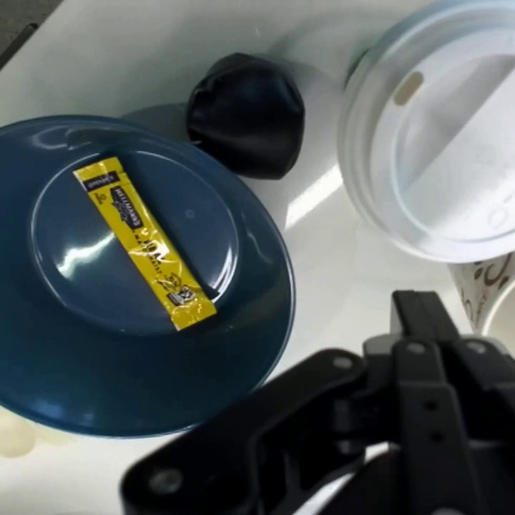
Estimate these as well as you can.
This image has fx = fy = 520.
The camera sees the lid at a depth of 16.7 cm.
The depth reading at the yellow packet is 28.7 cm.
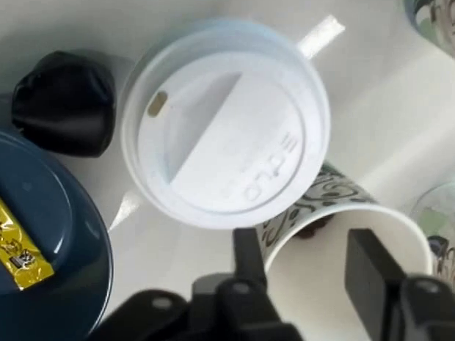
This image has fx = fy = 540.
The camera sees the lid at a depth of 21.7 cm.
